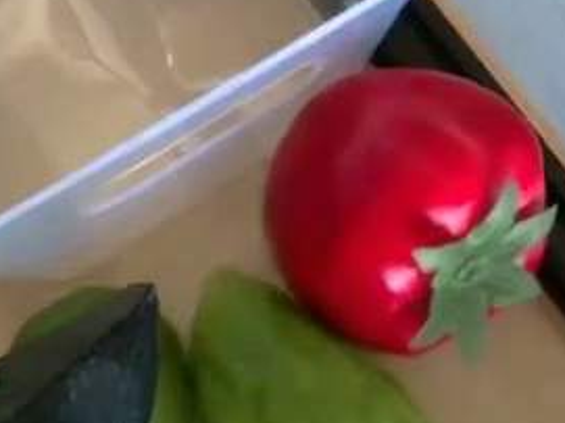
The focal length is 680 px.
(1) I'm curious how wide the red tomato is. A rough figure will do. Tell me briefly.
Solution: Maybe 7 centimetres.
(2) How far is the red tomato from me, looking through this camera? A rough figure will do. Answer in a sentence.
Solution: The depth is 14 centimetres.
